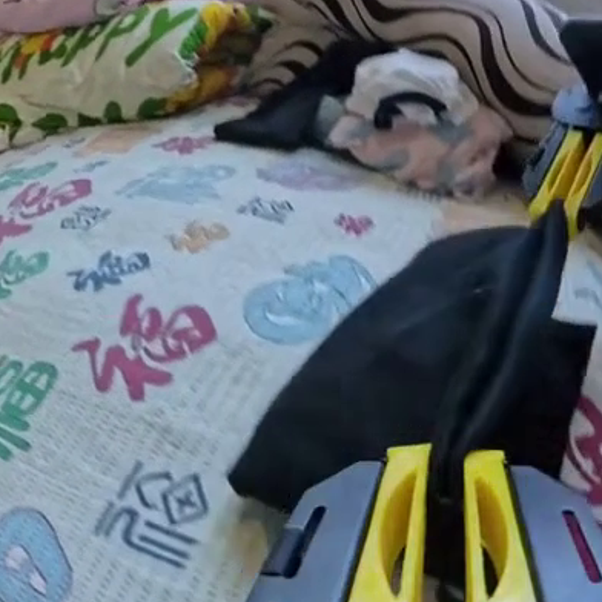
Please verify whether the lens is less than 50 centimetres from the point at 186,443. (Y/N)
Y
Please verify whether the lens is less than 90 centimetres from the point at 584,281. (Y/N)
Y
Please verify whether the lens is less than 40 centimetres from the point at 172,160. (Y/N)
N
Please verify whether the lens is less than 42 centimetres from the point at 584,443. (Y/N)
Y
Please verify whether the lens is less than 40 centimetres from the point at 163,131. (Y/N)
N
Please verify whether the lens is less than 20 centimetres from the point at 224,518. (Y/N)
N
